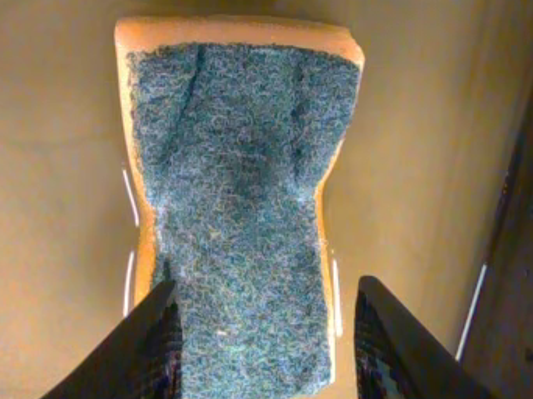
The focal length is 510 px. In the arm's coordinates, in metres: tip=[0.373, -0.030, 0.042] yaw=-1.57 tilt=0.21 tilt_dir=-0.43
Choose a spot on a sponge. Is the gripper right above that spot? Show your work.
Sponge: pixel (237, 84)
Going straight down, the gripper lands at: (260, 251)
Offset right in the image ≈ -0.004 m
Offset up in the image ≈ 0.038 m
Image right, in the arm's axes = (cos(yaw), sin(yaw)) = (cos(-1.57), sin(-1.57)) = (0.001, -1.000)
Image up, in the arm's axes = (-sin(yaw), cos(yaw)) = (1.000, 0.001)
Move = offset right × image right + offset up × image up = -0.004 × (0.001, -1.000) + 0.038 × (1.000, 0.001) = (0.038, 0.004) m
New position = tip + move = (0.373, -0.030) + (0.038, 0.004) = (0.411, -0.026) m
Distance to move = √(0.038² + 0.004²) = 0.038 m
Lined up (within 0.02 m)? 0.038 ≥ 0.02, so no
